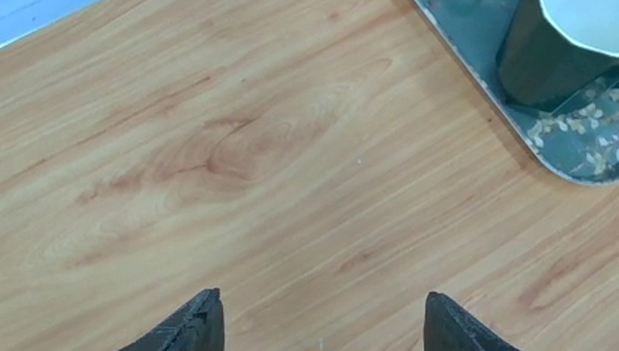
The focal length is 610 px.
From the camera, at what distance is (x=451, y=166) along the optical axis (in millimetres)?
416

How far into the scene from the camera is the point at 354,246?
0.396m

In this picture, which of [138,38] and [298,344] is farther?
[138,38]

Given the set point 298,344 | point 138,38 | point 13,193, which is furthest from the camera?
point 138,38

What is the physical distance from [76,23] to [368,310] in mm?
290

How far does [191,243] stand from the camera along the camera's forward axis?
1.298 ft

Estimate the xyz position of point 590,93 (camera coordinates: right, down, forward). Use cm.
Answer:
(18.3, -5.3, 39.4)

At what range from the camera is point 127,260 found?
15.41 inches

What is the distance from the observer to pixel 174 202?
1.328ft

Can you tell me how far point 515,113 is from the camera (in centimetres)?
42.5

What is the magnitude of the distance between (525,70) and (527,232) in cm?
10.7

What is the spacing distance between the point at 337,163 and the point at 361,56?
0.083 m

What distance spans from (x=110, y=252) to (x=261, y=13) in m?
0.201

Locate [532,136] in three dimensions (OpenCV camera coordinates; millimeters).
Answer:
(155, -26, 420)

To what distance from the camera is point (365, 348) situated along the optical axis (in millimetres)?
374

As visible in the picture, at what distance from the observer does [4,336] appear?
0.374 meters

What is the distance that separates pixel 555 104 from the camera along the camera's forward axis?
15.15 inches

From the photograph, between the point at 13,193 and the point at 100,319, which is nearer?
the point at 100,319

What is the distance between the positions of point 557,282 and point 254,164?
21.6 cm

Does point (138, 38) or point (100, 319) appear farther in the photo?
point (138, 38)

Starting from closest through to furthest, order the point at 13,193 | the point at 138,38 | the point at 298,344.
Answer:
the point at 298,344, the point at 13,193, the point at 138,38

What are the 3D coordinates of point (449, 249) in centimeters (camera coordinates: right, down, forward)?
(9.3, 4.9, 39.6)

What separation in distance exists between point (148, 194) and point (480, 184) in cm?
22.4
